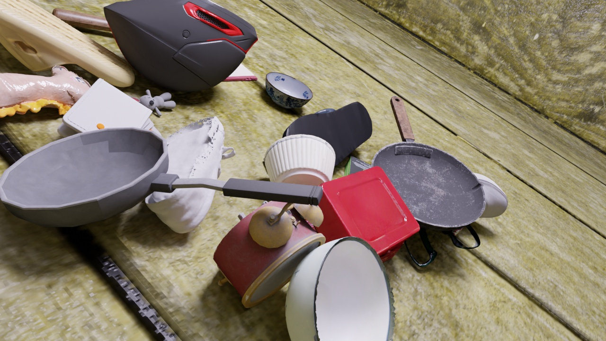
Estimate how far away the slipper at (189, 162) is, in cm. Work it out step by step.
Edges: (215, 116), (164, 224)
Actual size parallel to the image plane ≈ 16.7 cm
Apparent size = √((215 − 164)² + (224 − 116)²) = 119 px
Focal length ≈ 430 px
Distance from the camera = focal length × actual size ÷ apparent size = 430 × 16.7 ÷ 119 = 60.3 cm
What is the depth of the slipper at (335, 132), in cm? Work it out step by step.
Edges: (282, 137), (371, 121)
Actual size parallel to the image plane ≈ 17.8 cm
Apparent size = √((371 − 282)² + (137 − 121)²) = 90 px
Distance from the camera = focal length × actual size ÷ apparent size = 430 × 17.8 ÷ 90 = 85.0 cm
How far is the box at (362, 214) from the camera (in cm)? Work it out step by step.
Edges: (334, 179), (388, 259)
Actual size parallel to the image plane ≈ 14.3 cm
Apparent size = √((388 − 334)² + (259 − 179)²) = 97 px
Distance from the camera = focal length × actual size ÷ apparent size = 430 × 14.3 ÷ 97 = 63.4 cm
